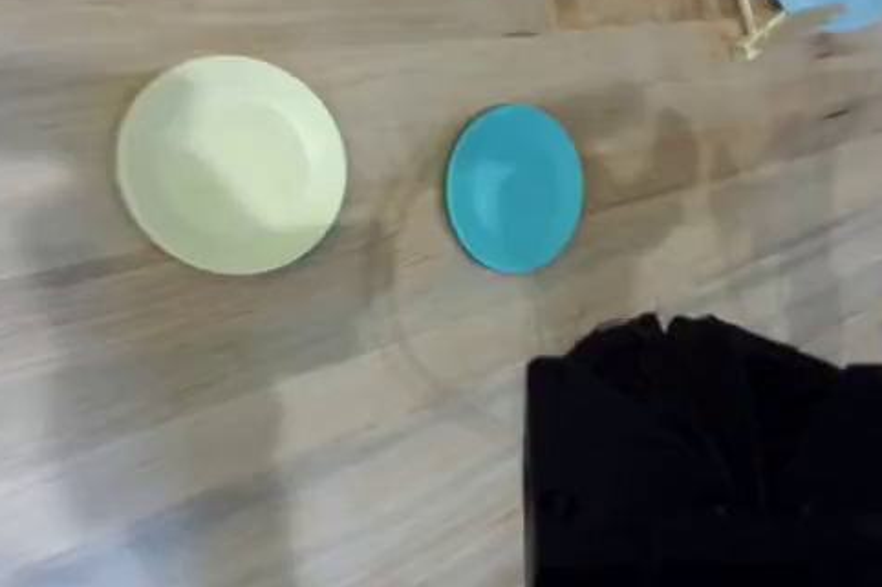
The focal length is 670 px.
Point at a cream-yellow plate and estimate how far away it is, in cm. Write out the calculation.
Location: (229, 136)
Edges: (232, 57), (232, 273)
Apparent size = 273 - 57 = 216 px
Physical size ≈ 11.4 cm
Distance = focal length × physical size / apparent size = 670 × 11.4 / 216 = 35.4 cm
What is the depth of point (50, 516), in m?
0.327
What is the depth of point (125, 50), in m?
0.328
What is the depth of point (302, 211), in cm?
37.9
